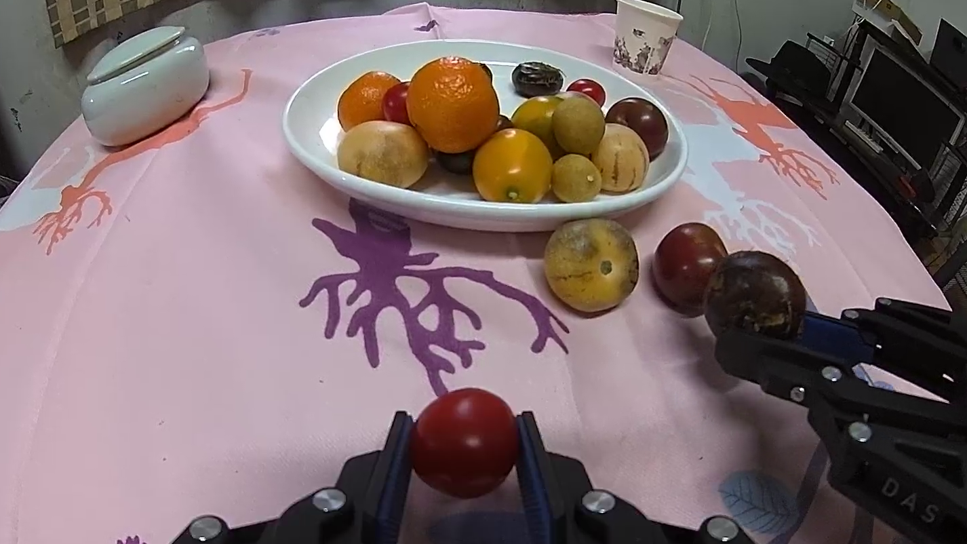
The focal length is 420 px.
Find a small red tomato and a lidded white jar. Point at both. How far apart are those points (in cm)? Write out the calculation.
Small red tomato: pixel (466, 443), depth ~ 10.4 cm
Lidded white jar: pixel (147, 86), depth ~ 23.9 cm
Offset in the image plane ~ 35.3 cm
Depth offset = 23.9 - 10.4 = 13.5 cm
Total distance = sqrt(offset in the image plane**2 + depth offset**2) = sqrt(35.3**2 + 13.5**2) = 37.8 cm
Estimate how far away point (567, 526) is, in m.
0.074
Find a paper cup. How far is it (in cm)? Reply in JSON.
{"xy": [645, 35], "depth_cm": 31.4}
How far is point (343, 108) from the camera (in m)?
0.213
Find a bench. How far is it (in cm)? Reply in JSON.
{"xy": [191, 306], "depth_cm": 16.3}
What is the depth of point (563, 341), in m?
0.163
